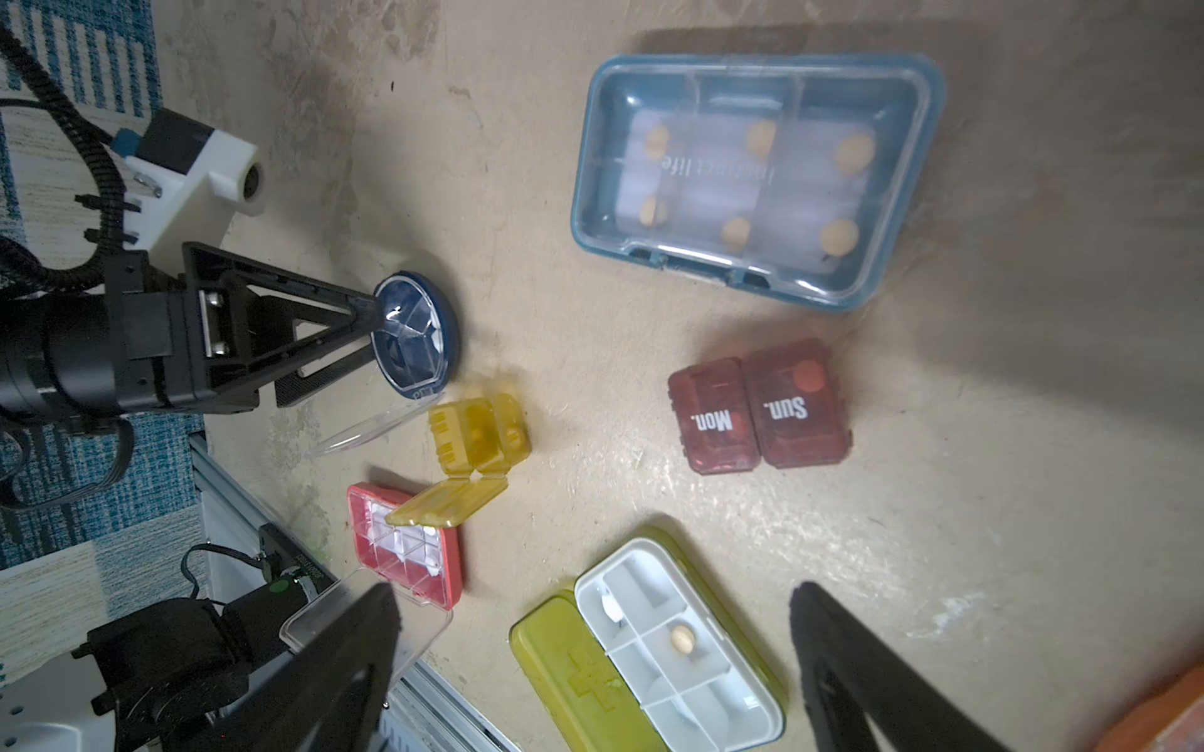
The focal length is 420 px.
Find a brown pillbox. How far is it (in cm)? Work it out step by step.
Position in the image: (759, 406)
Endpoints: (781, 346), (811, 465)
Apparent size = √((811 - 781)² + (465 - 346)²) = 123 px
Real size ≈ 4.0 cm
Depth = focal length · real size / apparent size = 420 · 4.0 / 123 = 13.7 cm
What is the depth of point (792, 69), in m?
0.136
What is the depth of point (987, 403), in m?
0.136
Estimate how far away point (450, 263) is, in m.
0.252
